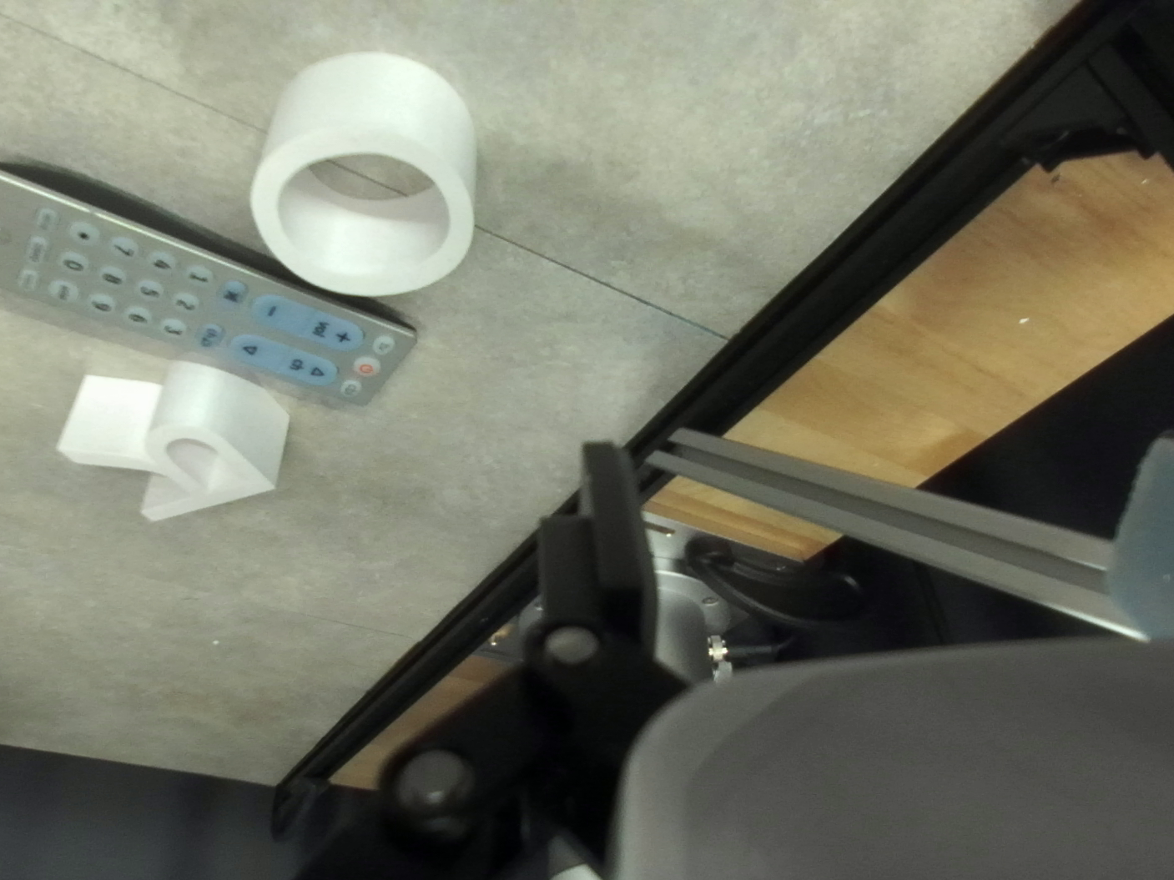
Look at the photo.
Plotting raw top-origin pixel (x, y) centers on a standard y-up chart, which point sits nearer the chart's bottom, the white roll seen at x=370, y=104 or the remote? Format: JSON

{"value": "the white roll"}

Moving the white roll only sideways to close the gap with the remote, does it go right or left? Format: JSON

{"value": "left"}

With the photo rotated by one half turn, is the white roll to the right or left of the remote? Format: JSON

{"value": "left"}

